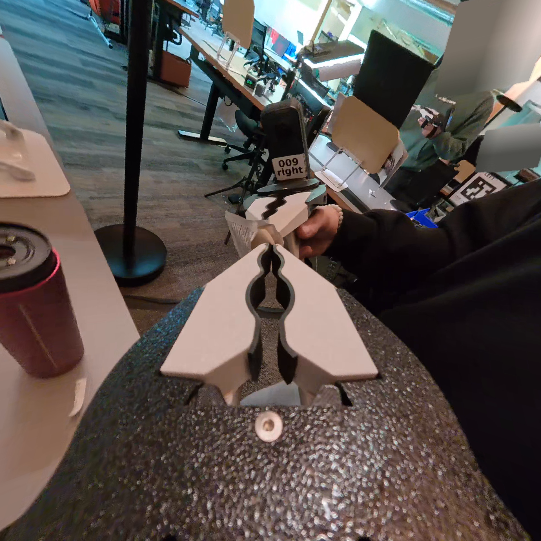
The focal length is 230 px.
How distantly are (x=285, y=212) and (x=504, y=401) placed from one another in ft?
0.836

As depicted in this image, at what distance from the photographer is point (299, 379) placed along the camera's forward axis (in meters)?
0.073

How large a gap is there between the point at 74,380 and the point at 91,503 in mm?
359

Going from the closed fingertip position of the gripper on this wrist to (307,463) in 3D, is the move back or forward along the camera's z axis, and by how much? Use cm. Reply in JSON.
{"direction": "back", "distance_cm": 10.8}

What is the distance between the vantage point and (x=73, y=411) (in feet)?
0.907

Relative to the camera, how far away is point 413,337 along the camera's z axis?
0.956 feet

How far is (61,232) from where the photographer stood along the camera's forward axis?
410 millimetres

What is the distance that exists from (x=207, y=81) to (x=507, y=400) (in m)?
5.030

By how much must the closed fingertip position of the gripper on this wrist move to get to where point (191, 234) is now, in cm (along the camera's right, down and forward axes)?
(-54.2, -23.3, 140.8)

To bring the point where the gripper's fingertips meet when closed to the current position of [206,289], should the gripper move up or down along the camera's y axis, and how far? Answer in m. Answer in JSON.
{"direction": "down", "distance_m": 0.022}

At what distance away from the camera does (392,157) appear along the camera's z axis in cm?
105.3

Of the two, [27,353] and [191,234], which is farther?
[191,234]

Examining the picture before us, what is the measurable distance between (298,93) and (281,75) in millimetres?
704

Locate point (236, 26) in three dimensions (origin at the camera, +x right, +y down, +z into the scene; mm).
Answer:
(-226, -1624, 1508)

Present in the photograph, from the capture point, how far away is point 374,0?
494.9 cm

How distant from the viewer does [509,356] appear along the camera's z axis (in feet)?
0.699

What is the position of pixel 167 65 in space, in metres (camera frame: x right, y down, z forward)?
(-1.298, -2.590, 2.868)

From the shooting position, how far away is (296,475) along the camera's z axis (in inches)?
1.69

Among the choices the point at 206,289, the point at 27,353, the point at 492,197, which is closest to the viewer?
the point at 206,289

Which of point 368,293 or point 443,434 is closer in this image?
point 443,434

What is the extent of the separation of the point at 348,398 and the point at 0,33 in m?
1.323

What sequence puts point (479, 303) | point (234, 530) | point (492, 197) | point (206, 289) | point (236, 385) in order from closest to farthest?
point (234, 530) → point (236, 385) → point (206, 289) → point (479, 303) → point (492, 197)

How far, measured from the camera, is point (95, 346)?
1.087 feet

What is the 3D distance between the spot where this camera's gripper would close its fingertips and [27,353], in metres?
0.273

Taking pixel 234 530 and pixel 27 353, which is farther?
pixel 27 353

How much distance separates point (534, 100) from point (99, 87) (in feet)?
24.251

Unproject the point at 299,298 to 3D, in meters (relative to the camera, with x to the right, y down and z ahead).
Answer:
(0.012, 0.011, 0.092)
